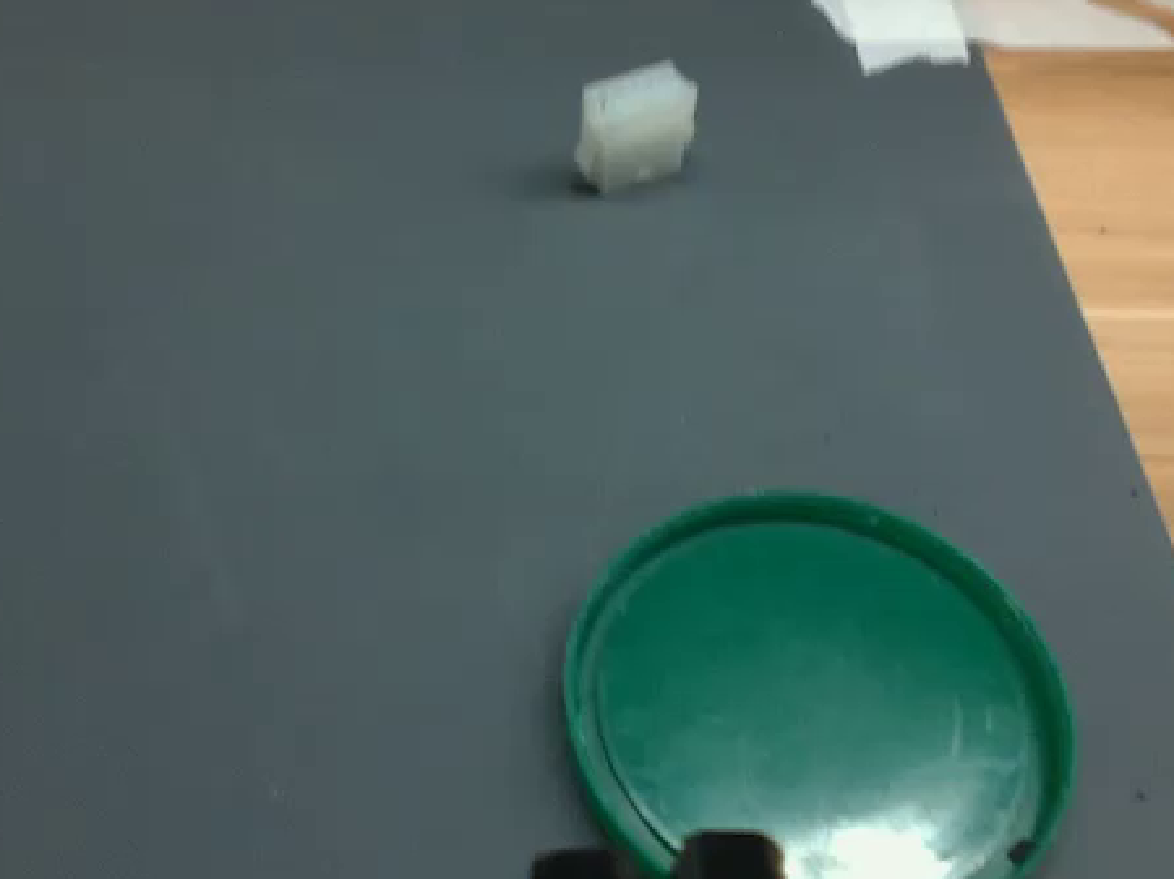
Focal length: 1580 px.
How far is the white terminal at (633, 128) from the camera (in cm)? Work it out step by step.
True size ≈ 2.9 cm
Opposite edges: (577, 144), (695, 111)
Size in pixels = √((695 - 577)² + (144 - 111)²) = 123 px
Depth = focal length × true size / size in pixels = 1580 × 2.9 / 123 = 37.3 cm
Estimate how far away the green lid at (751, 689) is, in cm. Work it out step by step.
True size ≈ 8.7 cm
Opposite edges: (578, 612), (1057, 826)
Size in pixels = √((1057 - 578)² + (826 - 612)²) = 525 px
Depth = focal length × true size / size in pixels = 1580 × 8.7 / 525 = 26.2 cm
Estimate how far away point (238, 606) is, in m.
0.286
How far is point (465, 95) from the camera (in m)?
0.400
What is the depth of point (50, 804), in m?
0.256
